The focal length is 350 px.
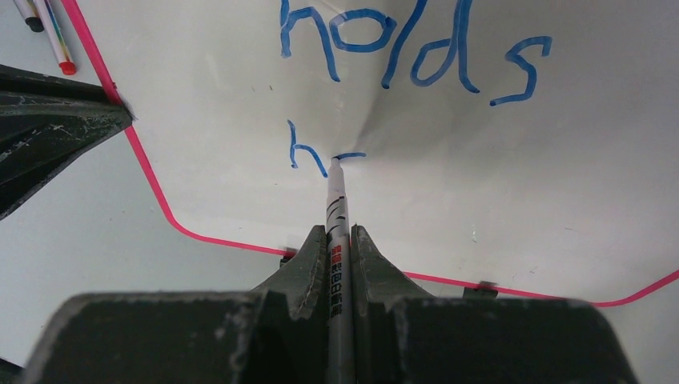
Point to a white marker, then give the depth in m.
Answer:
(336, 196), 0.155 m

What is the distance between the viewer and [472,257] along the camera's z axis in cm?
23.8

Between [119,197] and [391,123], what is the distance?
25.0cm

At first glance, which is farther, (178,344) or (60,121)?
(60,121)

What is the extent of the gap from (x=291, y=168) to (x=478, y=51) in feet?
0.364

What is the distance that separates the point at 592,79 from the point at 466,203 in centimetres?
8.6

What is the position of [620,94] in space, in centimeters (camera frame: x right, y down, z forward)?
(11.3, -4.0, 13.9)

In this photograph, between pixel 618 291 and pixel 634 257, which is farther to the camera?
pixel 618 291

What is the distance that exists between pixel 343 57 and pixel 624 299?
272mm

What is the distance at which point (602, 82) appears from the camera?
0.446 feet

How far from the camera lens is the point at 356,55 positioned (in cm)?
14.1

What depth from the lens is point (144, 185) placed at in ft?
0.952

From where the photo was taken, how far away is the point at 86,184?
0.291m

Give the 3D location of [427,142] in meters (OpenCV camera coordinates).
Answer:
(0.042, -0.026, 0.170)

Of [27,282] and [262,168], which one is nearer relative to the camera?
[262,168]

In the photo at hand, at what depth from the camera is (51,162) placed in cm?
16.3

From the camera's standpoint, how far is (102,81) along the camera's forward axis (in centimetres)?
16.8

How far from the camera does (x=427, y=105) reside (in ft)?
0.506
